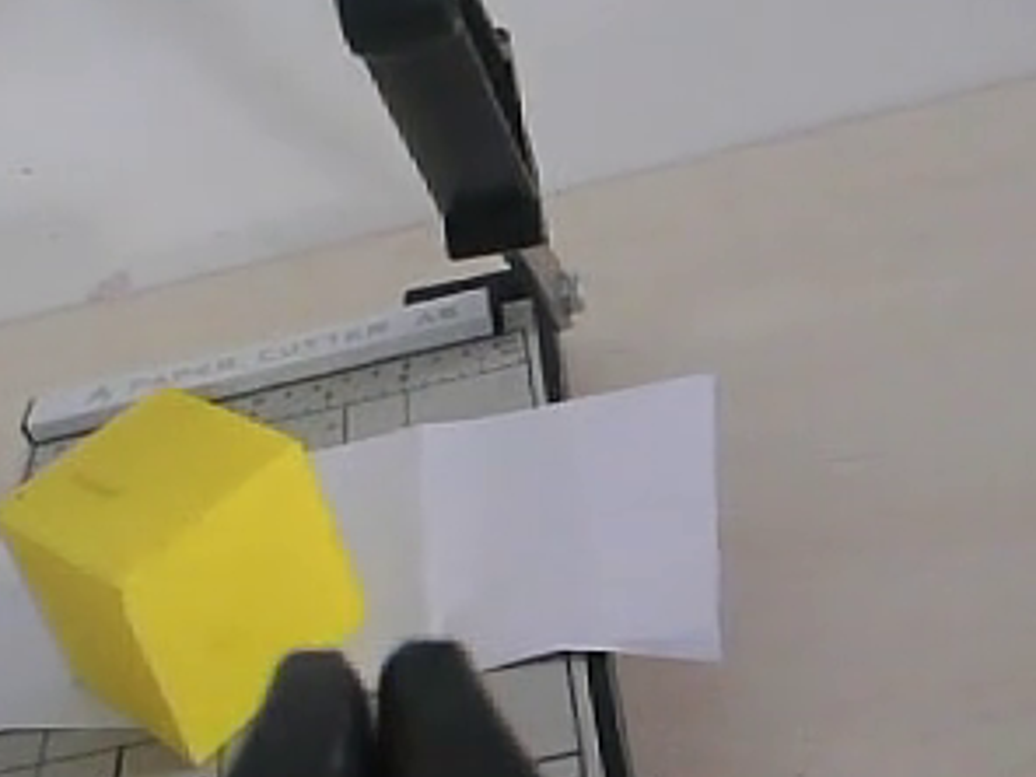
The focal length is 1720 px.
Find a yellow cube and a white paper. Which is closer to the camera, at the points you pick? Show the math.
Yellow cube: at (180, 554), depth ≈ 40.8 cm
White paper: at (547, 530), depth ≈ 46.4 cm
Depths: 40.8 < 46.4
Closer: yellow cube
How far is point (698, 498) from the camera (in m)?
0.46
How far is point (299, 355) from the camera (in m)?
0.56
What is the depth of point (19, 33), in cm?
66.4
